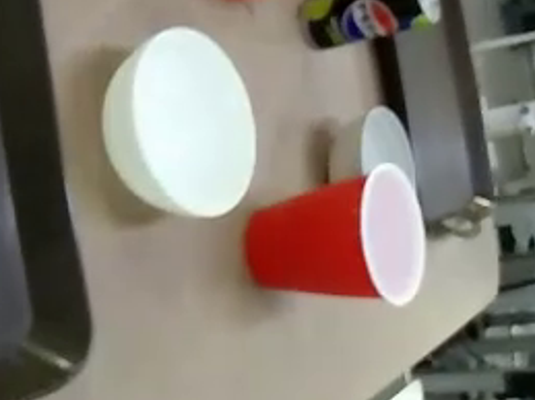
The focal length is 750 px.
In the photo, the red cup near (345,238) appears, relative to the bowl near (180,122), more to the right.
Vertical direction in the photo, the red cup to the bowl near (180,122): up.
